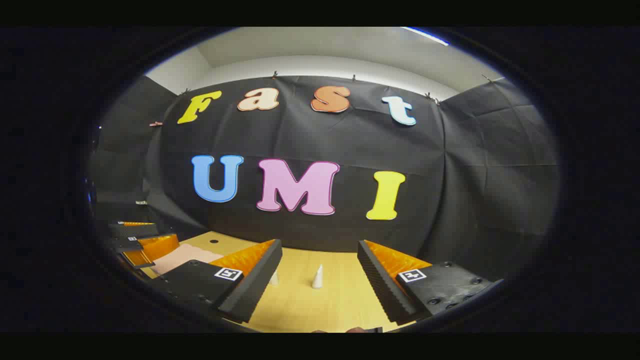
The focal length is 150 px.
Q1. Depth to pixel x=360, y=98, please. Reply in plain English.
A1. From where the picture was taken, pixel x=360, y=98 is about 25.5 in away.

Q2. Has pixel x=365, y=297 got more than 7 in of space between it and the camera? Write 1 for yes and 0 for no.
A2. 1

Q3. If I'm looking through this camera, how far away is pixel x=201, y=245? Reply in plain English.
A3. The picture puts pixel x=201, y=245 at a depth of 23.8 in.

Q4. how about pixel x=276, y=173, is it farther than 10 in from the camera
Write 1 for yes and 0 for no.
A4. 1

